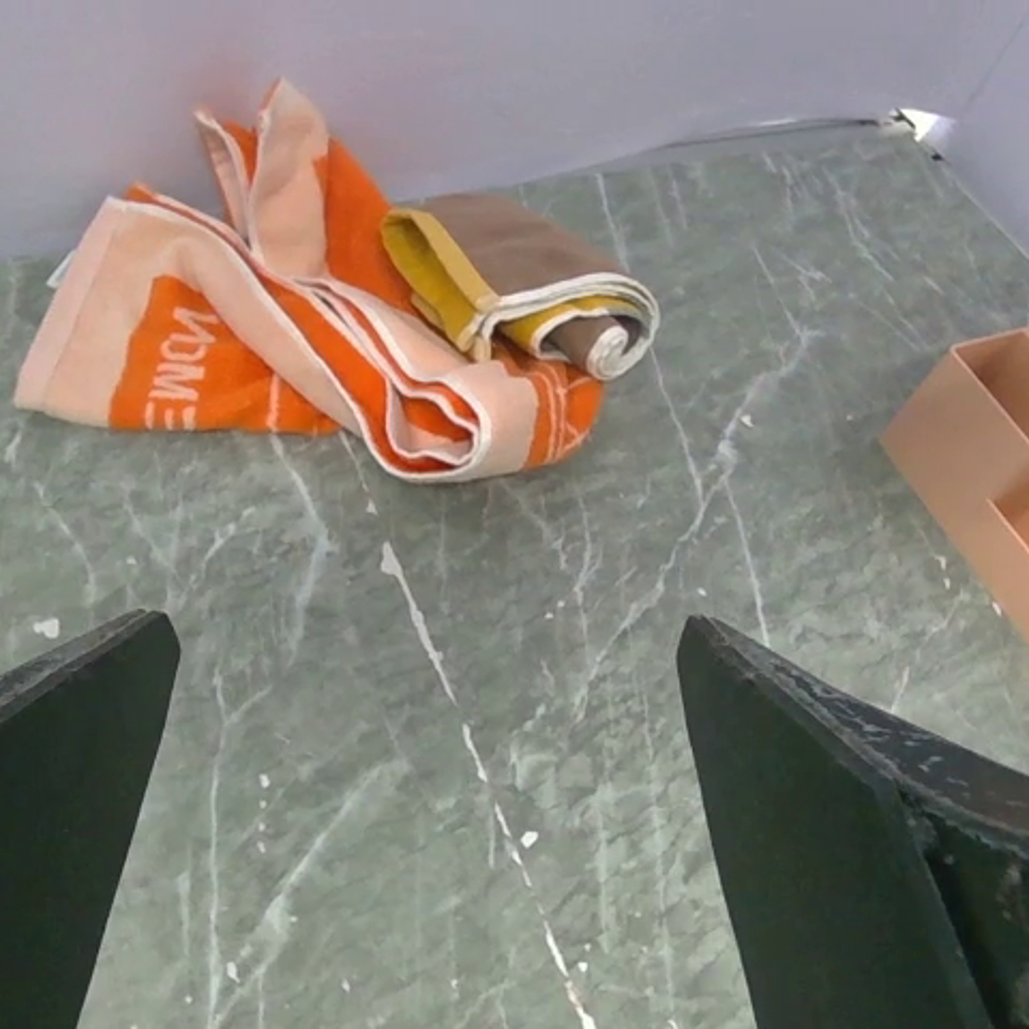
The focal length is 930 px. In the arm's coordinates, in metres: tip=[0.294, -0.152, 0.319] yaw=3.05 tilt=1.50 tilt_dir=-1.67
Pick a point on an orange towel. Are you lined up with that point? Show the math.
Orange towel: at (200, 346)
Going straight down, the gripper lands at: (345, 964)
Offset right in the image ≈ -0.113 m
Offset up in the image ≈ 0.328 m
Image right, in the arm's axes = (cos(yaw), sin(yaw)) = (cos(3.05), sin(3.05)) = (-0.996, 0.091)
Image up, in the arm's axes = (-sin(yaw), cos(yaw)) = (-0.091, -0.996)
Move = offset right * image right + offset up * image up = -0.113 * (-0.996, 0.091) + 0.328 * (-0.091, -0.996) = (0.083, -0.337) m
New position = tip + move = (0.294, -0.152) + (0.083, -0.337) = (0.377, -0.489) m
Length of the move = sqrt(0.083^2 + (-0.337)^2) = 0.347 m
Lined up (within 0.02 m)? 0.347 >= 0.02, so no
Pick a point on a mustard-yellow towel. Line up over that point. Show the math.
Mustard-yellow towel: at (429, 256)
Going straight down, the gripper lands at: (345, 964)
Offset right in the image ≈ 0.017 m
Offset up in the image ≈ 0.373 m
Image right, in the arm's axes = (cos(yaw), sin(yaw)) = (cos(3.05), sin(3.05)) = (-0.996, 0.091)
Image up, in the arm's axes = (-sin(yaw), cos(yaw)) = (-0.091, -0.996)
Move = offset right * image right + offset up * image up = 0.017 * (-0.996, 0.091) + 0.373 * (-0.091, -0.996) = (-0.051, -0.370) m
New position = tip + move = (0.294, -0.152) + (-0.051, -0.370) = (0.243, -0.522) m
Length of the move = sqrt((-0.051)^2 + (-0.370)^2) = 0.373 m
Lined up before the move (within 0.02 m)? 0.373 >= 0.02, so no
